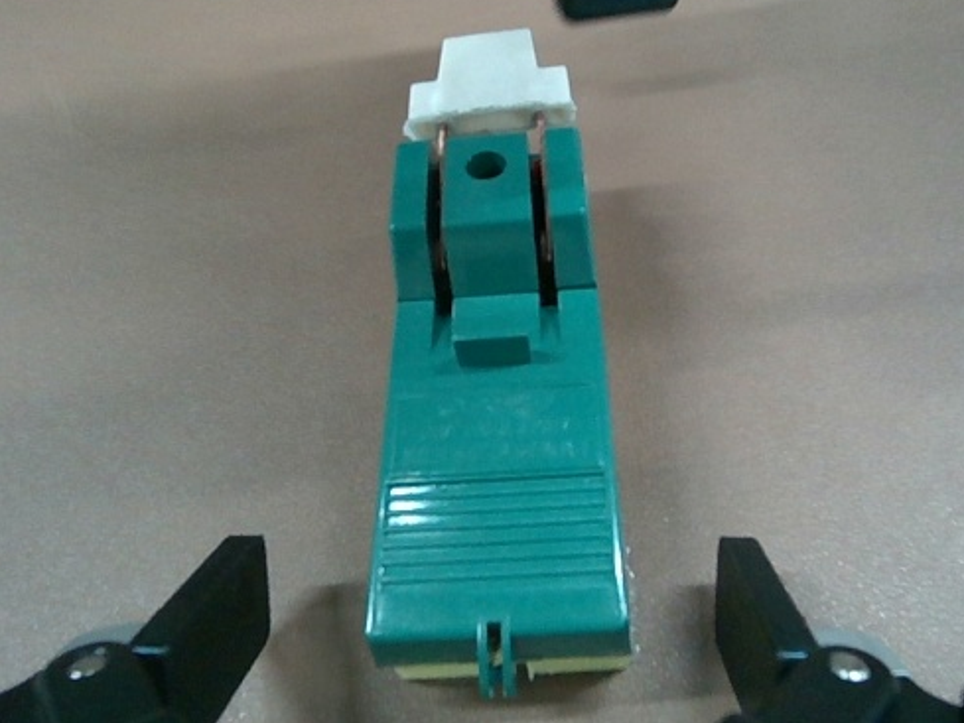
Query: Would you say the dark green block @ (497, 465) is wider than 3cm? Write 1 for yes and 0 for no.
Result: 1
